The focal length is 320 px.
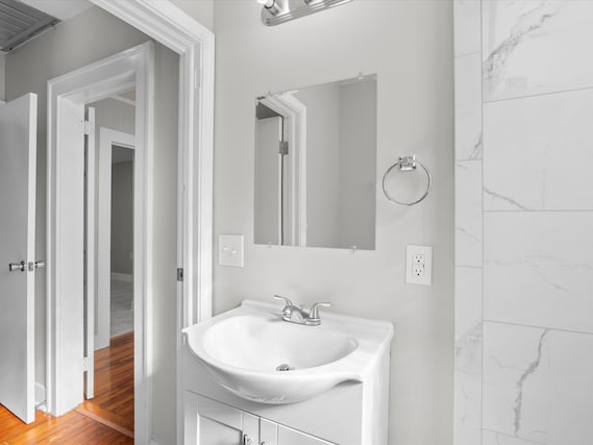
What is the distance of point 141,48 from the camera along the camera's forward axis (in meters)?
1.61

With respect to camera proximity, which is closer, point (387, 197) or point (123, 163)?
point (387, 197)

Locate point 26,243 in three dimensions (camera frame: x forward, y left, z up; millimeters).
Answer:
(1865, 1515, -117)

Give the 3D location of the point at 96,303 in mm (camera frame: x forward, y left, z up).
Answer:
(3013, 1828, -744)

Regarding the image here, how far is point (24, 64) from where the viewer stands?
7.76ft

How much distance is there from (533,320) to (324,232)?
67 cm

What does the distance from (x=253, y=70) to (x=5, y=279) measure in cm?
202

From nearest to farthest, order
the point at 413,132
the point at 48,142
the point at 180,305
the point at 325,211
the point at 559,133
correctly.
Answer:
the point at 559,133
the point at 413,132
the point at 325,211
the point at 180,305
the point at 48,142

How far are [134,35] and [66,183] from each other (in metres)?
1.01

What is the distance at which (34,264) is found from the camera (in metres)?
1.89

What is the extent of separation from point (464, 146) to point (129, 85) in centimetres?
176

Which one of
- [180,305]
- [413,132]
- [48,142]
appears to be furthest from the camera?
[48,142]

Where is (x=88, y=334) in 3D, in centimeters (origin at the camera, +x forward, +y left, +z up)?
(224, 141, -76)

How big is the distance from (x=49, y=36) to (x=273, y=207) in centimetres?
209

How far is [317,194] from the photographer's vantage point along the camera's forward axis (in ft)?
4.02

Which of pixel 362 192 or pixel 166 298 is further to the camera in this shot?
pixel 166 298

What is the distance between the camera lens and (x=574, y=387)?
781 mm

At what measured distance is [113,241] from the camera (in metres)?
5.69

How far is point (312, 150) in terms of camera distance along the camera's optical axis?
4.05ft

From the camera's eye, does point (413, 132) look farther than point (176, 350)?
No

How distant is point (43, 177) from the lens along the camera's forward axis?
215 centimetres

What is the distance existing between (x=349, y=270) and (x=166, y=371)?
1.07 meters

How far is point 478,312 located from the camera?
0.90 metres
